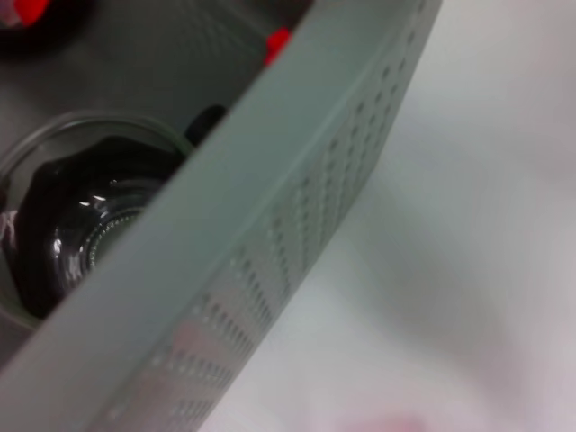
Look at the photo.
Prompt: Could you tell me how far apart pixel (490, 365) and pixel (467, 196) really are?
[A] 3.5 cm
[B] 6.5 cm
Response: B

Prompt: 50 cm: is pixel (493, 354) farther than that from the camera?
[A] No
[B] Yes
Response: A

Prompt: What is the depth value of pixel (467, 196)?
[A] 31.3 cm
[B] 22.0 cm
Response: B

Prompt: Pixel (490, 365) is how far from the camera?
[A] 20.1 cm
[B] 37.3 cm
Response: A

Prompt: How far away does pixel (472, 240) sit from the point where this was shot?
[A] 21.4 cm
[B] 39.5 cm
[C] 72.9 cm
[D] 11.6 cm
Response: A

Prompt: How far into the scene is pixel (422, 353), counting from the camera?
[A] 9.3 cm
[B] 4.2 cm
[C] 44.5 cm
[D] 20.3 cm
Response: D

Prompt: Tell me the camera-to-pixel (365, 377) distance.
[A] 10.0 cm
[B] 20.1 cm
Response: B

